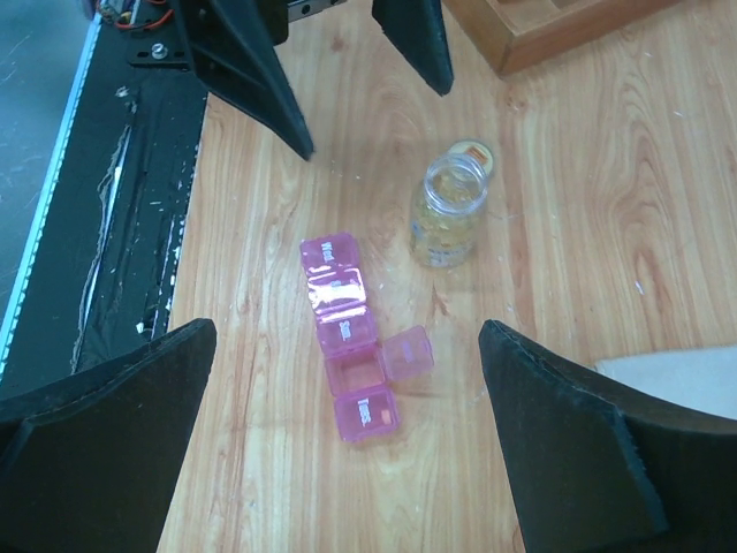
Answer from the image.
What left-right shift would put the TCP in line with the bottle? right 5.7 cm
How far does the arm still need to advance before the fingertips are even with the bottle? 12.8 cm
